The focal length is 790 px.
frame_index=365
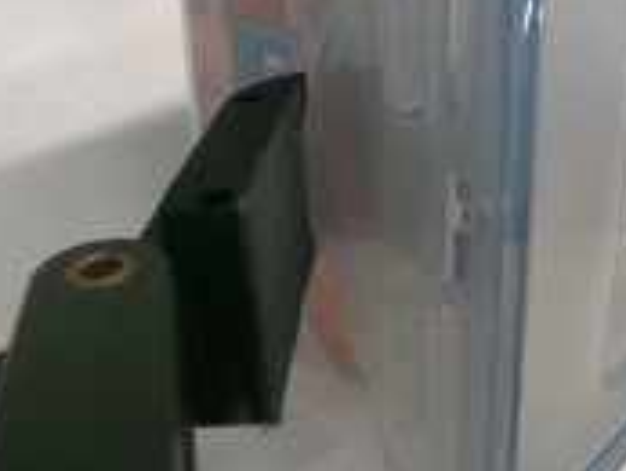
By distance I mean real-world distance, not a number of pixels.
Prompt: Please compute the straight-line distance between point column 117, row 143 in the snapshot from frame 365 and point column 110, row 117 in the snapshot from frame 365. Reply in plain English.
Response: It's about 0.6 centimeters.

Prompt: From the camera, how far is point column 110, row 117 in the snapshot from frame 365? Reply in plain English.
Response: That's 17.8 centimeters.

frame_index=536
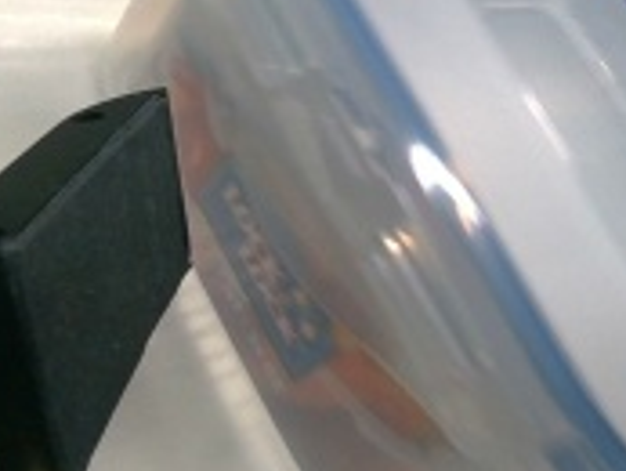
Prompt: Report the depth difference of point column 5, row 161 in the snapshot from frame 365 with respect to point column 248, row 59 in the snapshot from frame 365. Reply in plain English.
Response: 3.1 centimeters behind.

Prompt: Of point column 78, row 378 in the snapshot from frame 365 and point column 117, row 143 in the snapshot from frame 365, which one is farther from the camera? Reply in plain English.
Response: Point column 117, row 143 in the snapshot from frame 365 lies farther out.

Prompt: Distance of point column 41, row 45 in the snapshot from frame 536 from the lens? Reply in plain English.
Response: Somewhere near 39.5 centimeters.

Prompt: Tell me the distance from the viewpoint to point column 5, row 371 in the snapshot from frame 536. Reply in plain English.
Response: I'd estimate 7.9 centimeters.

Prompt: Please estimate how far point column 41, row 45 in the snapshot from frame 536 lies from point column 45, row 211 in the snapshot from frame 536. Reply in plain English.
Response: Close to 34.5 centimeters.

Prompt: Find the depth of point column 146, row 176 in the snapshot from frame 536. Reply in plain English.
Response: 10.0 centimeters or so.

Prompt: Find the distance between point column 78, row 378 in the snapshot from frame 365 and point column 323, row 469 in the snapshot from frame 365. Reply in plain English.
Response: I get 11.2 centimeters.

